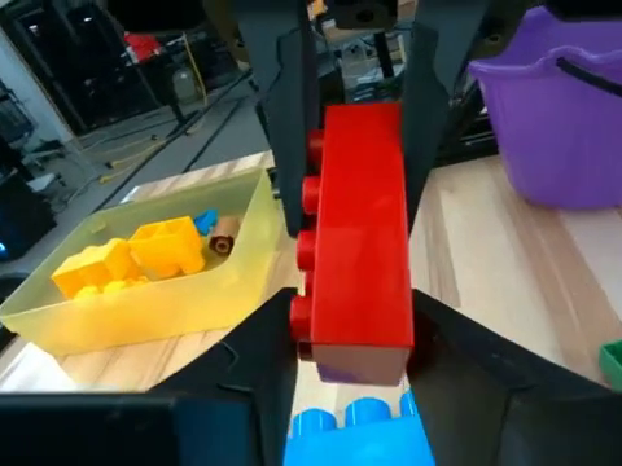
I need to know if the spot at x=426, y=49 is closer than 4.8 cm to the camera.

no

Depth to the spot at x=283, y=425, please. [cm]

8.2

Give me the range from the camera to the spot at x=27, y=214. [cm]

328.7

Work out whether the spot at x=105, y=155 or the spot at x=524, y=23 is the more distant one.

spot at x=105, y=155

